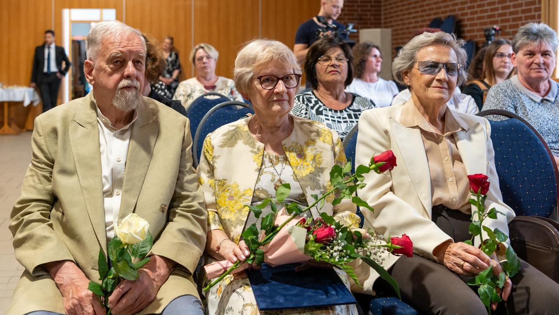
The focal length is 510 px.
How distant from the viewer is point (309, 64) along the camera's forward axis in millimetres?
3736

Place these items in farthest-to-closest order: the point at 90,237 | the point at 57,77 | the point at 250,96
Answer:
the point at 57,77, the point at 250,96, the point at 90,237

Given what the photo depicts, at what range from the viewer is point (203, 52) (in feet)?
19.4

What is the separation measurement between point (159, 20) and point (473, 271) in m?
10.9

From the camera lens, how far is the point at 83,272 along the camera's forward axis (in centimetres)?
174

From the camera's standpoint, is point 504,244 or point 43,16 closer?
point 504,244

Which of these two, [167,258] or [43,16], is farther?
[43,16]

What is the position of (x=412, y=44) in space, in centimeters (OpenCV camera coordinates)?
(58, -49, 221)

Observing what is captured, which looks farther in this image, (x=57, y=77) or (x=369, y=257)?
(x=57, y=77)

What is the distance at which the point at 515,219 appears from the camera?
2.13m

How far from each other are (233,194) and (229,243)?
0.20 m

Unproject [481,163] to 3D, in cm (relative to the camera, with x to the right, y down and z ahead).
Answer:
(83, 3, 208)

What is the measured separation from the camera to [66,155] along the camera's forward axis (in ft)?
5.90

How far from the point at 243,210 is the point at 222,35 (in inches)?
408

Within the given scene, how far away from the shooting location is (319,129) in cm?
207

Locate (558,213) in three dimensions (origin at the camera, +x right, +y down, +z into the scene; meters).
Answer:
(1.28, 0.26, 2.33)

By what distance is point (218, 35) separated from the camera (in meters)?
11.8

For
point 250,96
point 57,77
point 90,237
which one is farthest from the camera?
point 57,77

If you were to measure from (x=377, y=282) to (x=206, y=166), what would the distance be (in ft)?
2.68

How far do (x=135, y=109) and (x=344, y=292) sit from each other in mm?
1030

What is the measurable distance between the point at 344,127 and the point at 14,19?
10.4 metres

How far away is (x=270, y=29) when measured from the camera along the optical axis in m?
11.9

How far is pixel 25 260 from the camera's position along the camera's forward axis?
1671mm
